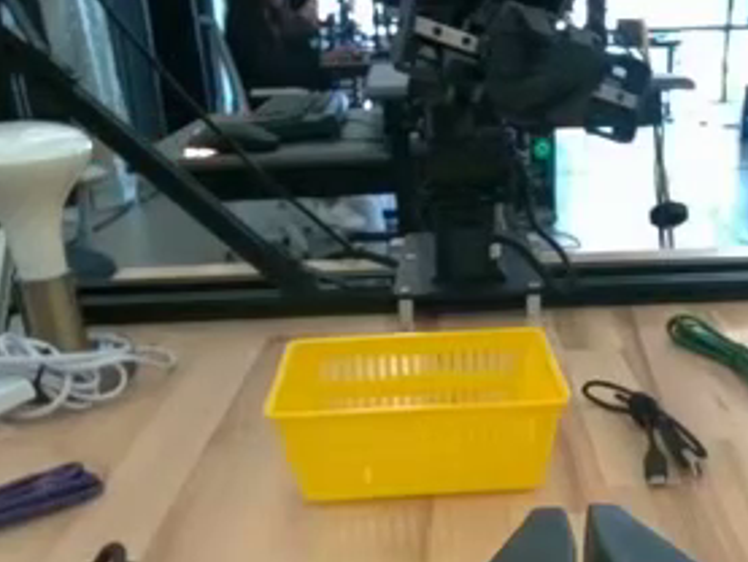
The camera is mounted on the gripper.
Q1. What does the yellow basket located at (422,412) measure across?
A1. 5 inches

